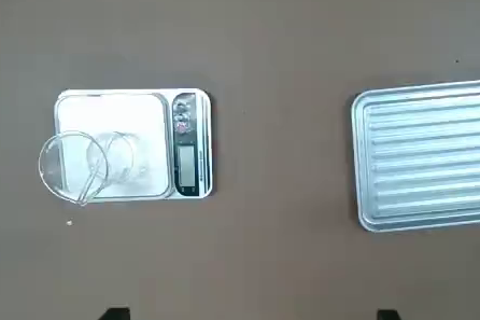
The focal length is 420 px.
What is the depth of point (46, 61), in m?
0.562
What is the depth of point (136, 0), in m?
0.552
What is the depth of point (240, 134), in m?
0.581
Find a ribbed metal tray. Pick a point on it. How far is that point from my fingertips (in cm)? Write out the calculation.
Where the fingertips would meet: pixel (256, 316), depth ≈ 15.6 cm
Ribbed metal tray: pixel (445, 152), depth ≈ 58.7 cm
Ahead = object depth − fingertip depth = 58.7 − 15.6 = 43.1 cm
Right of the fingertips ≈ 24.3 cm
Down from the fingertips ≈ -9.0 cm
Total distance = √(ahead² + right² + down²) = √(43.1² + 24.3² + (-9.0)²) = 50.3 cm
